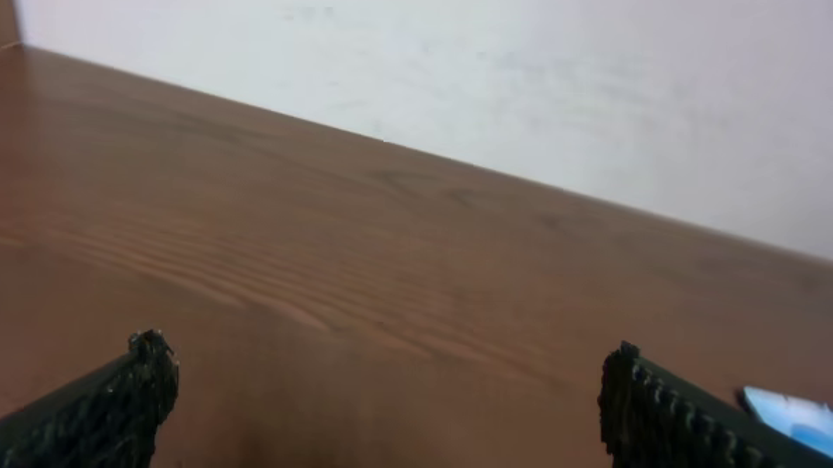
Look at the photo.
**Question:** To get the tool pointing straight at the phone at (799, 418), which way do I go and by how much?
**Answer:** Jog 31 cm right and 22 cm down.

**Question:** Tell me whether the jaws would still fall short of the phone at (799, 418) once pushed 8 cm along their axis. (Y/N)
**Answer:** Y.

